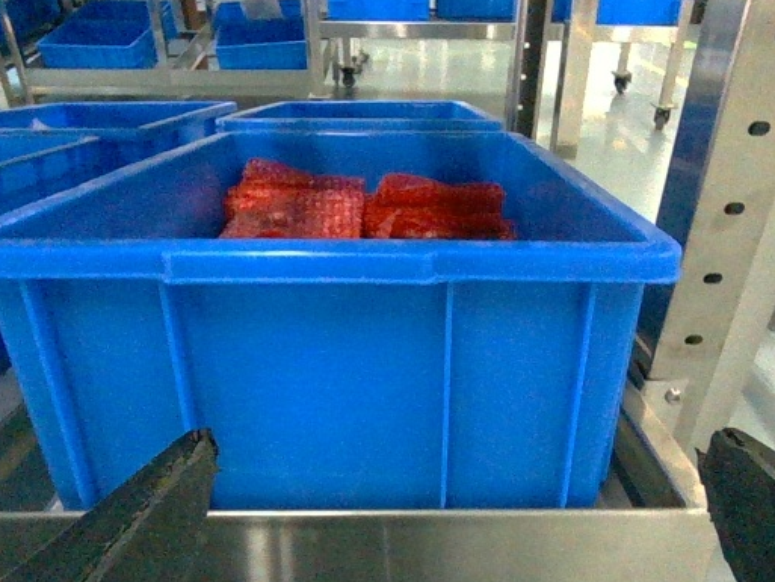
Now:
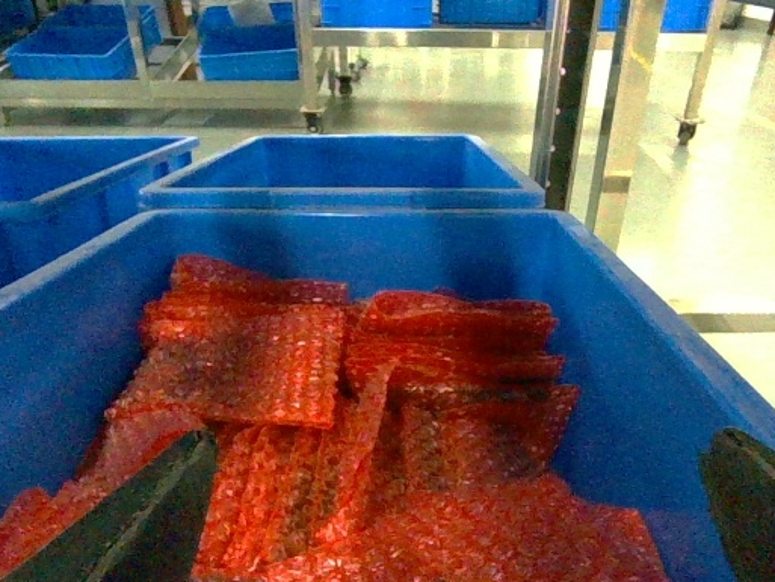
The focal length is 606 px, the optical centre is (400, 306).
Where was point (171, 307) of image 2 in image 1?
[245, 190]
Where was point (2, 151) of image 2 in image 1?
[75, 113]
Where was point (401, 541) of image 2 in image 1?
hidden
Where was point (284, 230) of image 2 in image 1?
[321, 144]
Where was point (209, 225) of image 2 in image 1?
[268, 142]
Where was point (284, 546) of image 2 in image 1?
hidden
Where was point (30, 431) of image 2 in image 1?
[179, 236]
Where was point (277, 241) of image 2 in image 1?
[314, 152]
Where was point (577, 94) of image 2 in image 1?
[538, 61]
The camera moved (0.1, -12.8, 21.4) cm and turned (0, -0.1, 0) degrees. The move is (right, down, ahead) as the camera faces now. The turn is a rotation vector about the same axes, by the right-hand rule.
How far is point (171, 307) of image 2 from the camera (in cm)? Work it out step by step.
Same point in image 1: (245, 190)
Lens distortion: small
With the camera's turn undone = (245, 190) rotated by (0, 0.1, 0) degrees = (246, 190)
Shift in y = 190 - 307 = -117 px
Pixels from centre = 190 - 306 = -116 px
Depth = (focal length × move down - pixels from centre × move ahead) / shift = (606 × (-12.8) - (-116) × 21.4) / (-117) = (-7756.8 - (-2482.4)) / (-117) = -5274.4 / (-117) = 45.1 cm
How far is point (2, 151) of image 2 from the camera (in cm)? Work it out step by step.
Same point in image 1: (75, 113)
Lens distortion: small
With the camera's turn undone = (75, 113) rotated by (0, 0.1, 0) degrees = (76, 113)
Shift in x = 76 - 2 = 74 px
Pixels from centre = 76 - 400 = -324 px
Depth = (focal length × move right - pixels from centre × move ahead) / shift = (606 × 0.1 - (-324) × 21.4) / 74 = (60.6 - (-6933.6)) / 74 = 6994.2 / 74 = 94.5 cm
